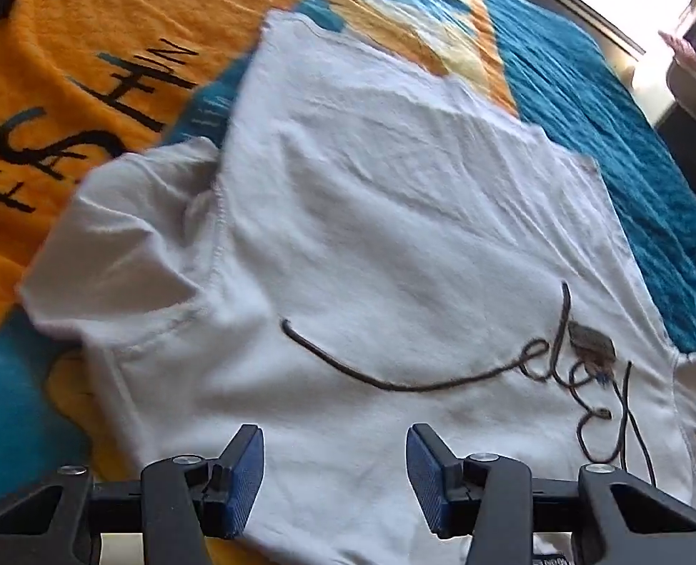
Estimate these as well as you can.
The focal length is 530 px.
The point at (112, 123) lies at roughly 11.6 inches from the camera.
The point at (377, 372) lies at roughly 9.9 inches from the camera.
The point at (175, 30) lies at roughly 16.1 inches from the camera.
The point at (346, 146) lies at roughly 14.8 inches from the camera.
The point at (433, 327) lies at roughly 11.5 inches from the camera.
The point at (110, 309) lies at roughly 7.9 inches from the camera.
